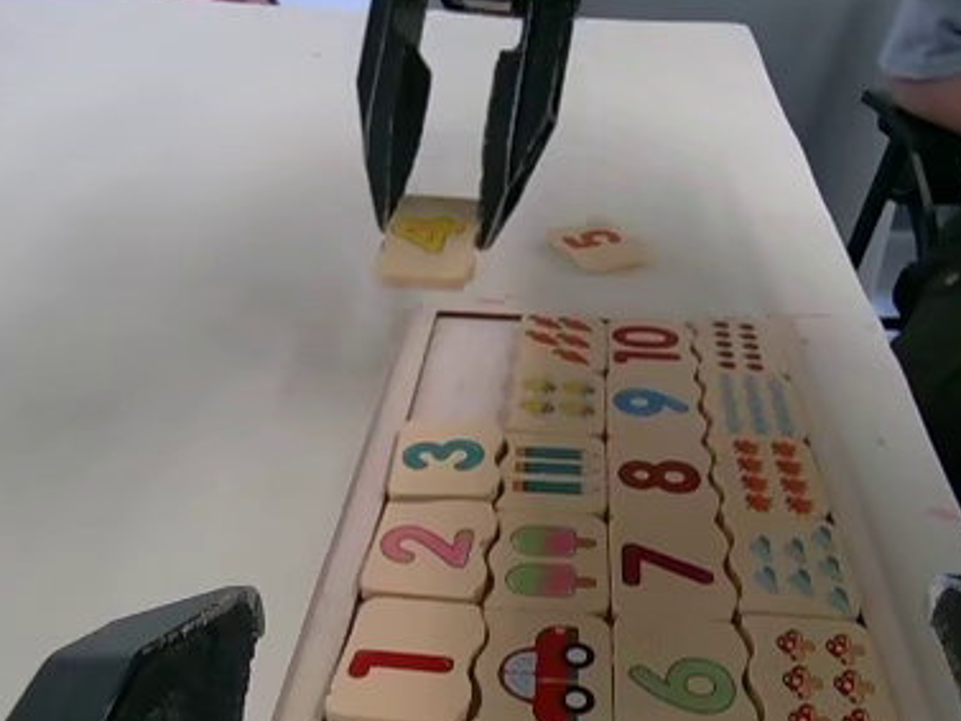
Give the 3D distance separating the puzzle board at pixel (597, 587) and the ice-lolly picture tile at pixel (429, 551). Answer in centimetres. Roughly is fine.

roughly 4 cm

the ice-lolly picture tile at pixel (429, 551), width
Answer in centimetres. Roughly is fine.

roughly 3 cm

